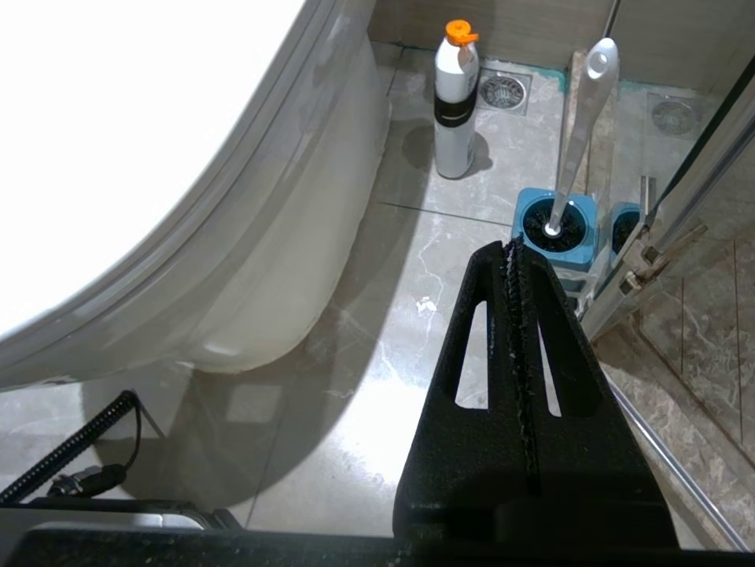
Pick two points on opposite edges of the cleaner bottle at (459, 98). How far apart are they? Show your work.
True size: about 5.9 cm
Opposite edges: (434, 98), (476, 99)
Size in pixels = sqrt((476 - 434)^2 + (99 - 98)^2) = 42 px
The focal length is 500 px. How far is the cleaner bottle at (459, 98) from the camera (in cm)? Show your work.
Depth = focal length * true size / size in pixels = 500 * 5.9 / 42 = 70.2 cm
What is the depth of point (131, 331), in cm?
35.3
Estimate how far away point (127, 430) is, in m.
0.683
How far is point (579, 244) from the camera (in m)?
0.610
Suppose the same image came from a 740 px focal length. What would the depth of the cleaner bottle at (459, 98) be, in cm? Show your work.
Depth = focal length * true size / size in pixels = 740 * 5.9 / 42 = 104.0 cm
